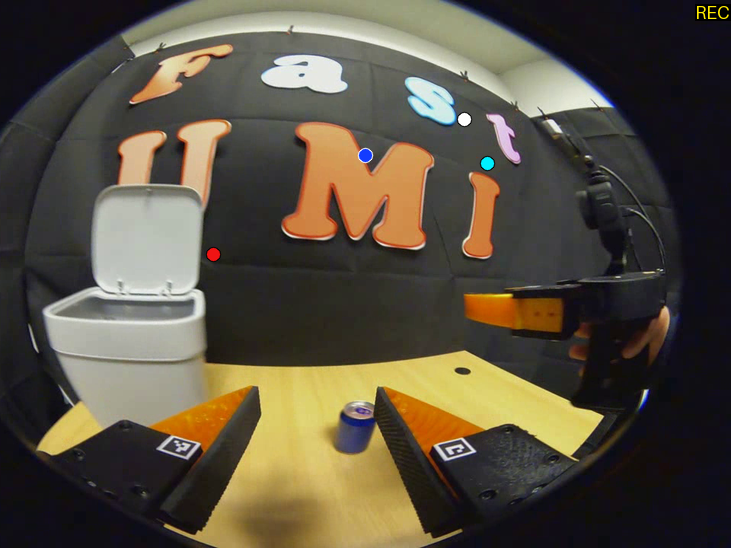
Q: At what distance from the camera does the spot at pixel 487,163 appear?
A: 684 mm
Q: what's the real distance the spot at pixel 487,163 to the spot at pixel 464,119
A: 194 mm
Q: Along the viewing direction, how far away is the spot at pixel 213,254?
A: 463 mm
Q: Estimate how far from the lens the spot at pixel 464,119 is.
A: 627 mm
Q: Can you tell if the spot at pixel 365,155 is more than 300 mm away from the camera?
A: yes
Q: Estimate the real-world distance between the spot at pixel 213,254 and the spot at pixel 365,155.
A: 456 mm
